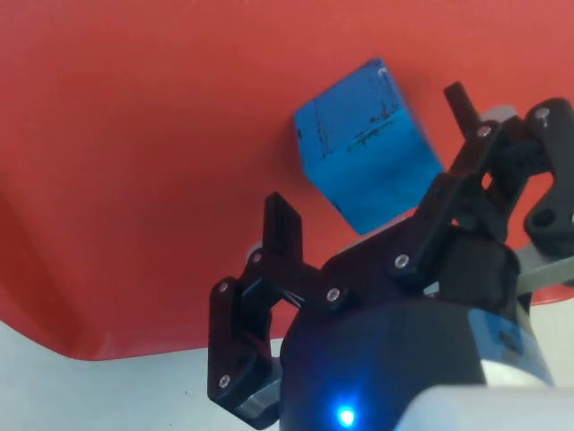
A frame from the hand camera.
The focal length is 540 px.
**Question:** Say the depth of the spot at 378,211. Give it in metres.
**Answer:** The depth is 0.240 metres.

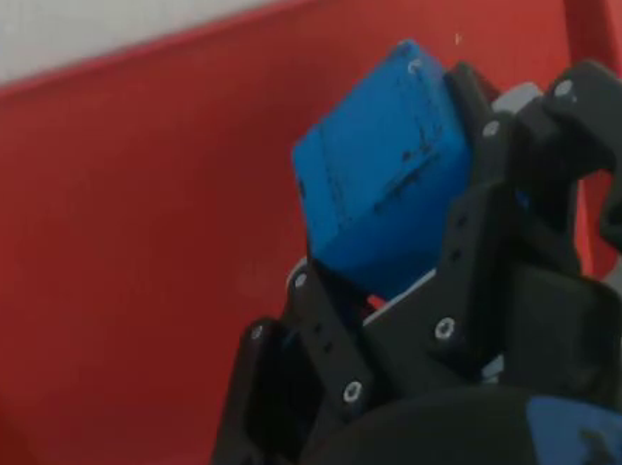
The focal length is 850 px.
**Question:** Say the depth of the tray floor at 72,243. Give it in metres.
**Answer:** The depth is 0.395 metres.

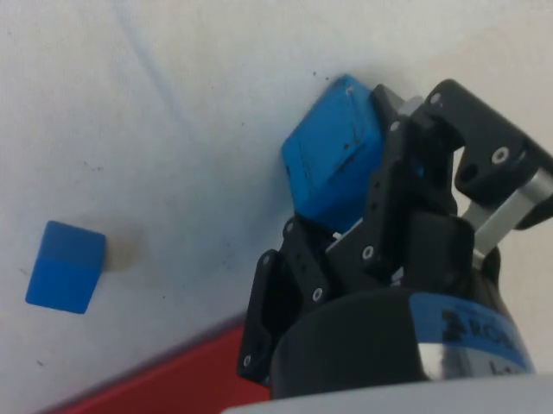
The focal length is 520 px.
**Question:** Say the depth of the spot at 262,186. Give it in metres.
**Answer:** The depth is 0.268 metres.

